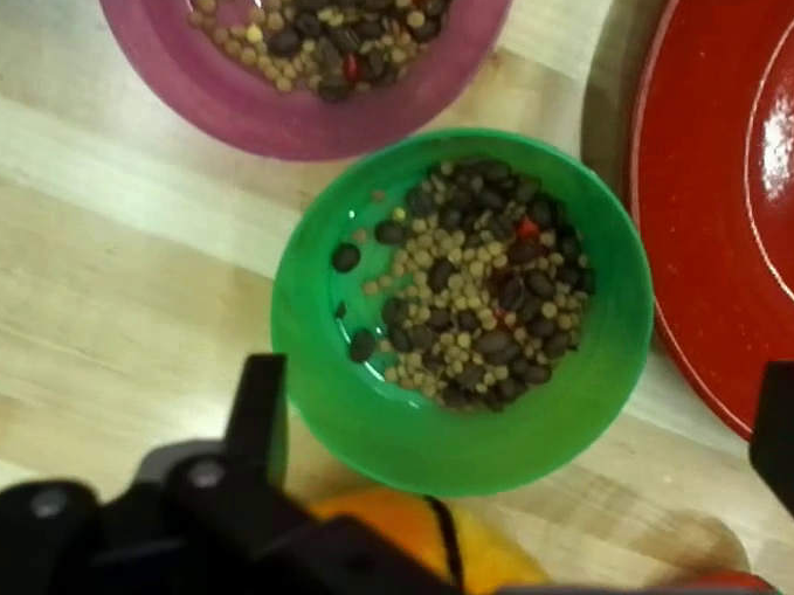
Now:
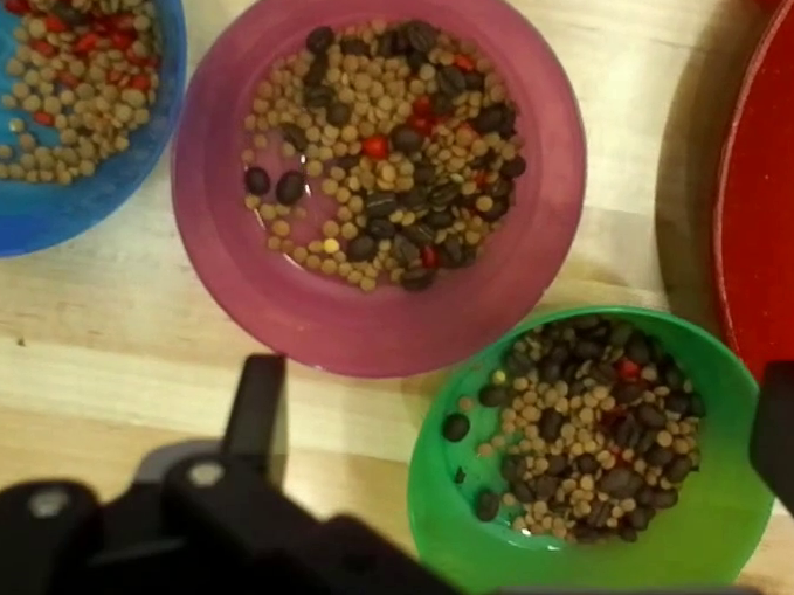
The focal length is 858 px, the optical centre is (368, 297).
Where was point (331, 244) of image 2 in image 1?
[254, 32]
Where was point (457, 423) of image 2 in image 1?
[347, 254]
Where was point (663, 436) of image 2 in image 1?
[548, 307]
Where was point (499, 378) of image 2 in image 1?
[399, 215]
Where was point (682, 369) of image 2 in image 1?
[580, 241]
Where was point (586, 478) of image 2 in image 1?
[464, 335]
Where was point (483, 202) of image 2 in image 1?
[415, 18]
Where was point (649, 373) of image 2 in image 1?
[547, 238]
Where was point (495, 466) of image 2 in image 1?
[377, 307]
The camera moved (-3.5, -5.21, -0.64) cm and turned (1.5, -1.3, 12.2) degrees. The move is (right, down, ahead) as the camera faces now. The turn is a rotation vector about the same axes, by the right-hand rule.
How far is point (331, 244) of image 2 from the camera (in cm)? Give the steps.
In image 1: (254, 32)
Lens distortion: small
Without the rotation = (254, 32) rotated by (-1.5, 1.3, -12.2) degrees = (224, 85)
Disparity in y = 85 − 244 = -159 px
Pixels from centre = 85 − 297 = -212 px
Depth = (focal length × move down − pixels from centre × move ahead) ÷ disparity = (858 × (-5.21) − (-212) × (-0.64)) ÷ (-159) = (-4470.18 − 135.68) ÷ (-159) = -4605.86 ÷ (-159) = 29.0 cm
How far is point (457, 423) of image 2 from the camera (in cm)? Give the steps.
In image 1: (347, 254)
Lens distortion: small
Without the rotation = (347, 254) rotated by (-1.5, 1.3, -12.2) degrees = (360, 280)
Disparity in y = 280 − 423 = -143 px
Pixels from centre = 280 − 297 = -17 px
Depth = (focal length × move down − pixels from centre × move ahead) ÷ disparity = (858 × (-5.21) − (-17) × (-0.64)) ÷ (-143) = (-4470.18 − 10.88) ÷ (-143) = -4481.06 ÷ (-143) = 31.3 cm
